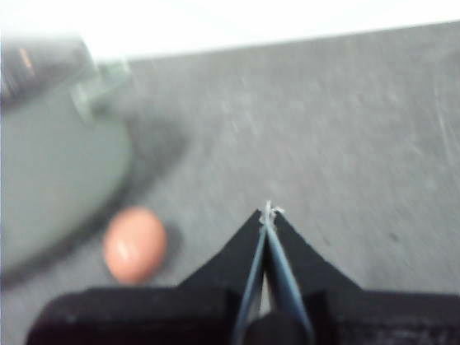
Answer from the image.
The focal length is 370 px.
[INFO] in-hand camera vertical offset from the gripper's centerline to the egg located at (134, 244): Down 0.096 meters.
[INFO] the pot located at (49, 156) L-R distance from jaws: Left 0.168 meters.
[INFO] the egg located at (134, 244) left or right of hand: Left.
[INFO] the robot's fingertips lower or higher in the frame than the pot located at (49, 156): Lower.
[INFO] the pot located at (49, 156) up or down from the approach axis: Down.
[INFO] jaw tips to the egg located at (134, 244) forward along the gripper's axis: 0.117 meters.
